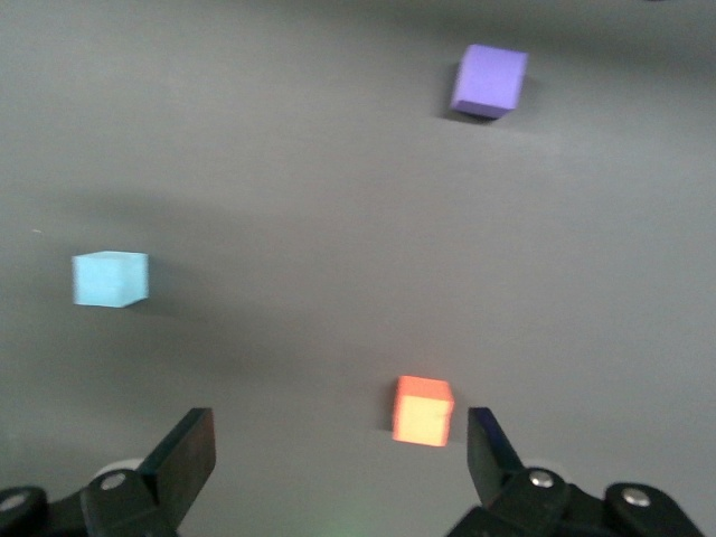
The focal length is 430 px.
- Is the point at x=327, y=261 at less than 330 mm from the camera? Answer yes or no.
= no
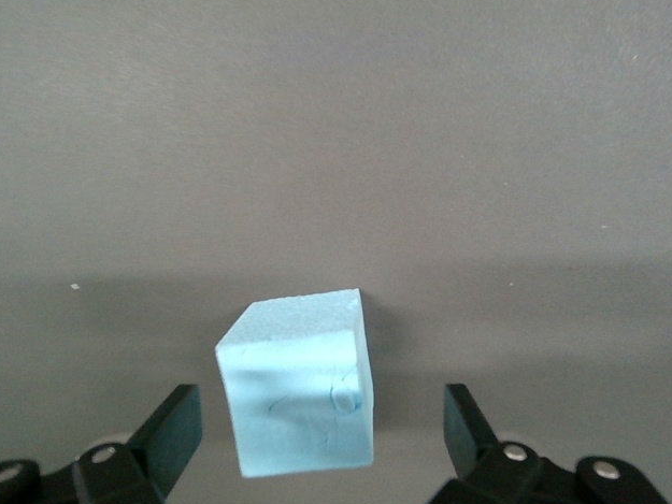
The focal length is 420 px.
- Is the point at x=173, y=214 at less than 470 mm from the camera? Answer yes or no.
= yes
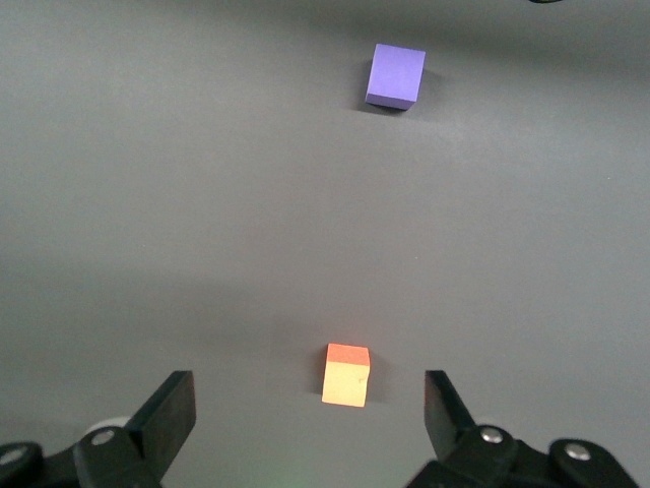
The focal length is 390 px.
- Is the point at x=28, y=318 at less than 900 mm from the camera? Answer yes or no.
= yes
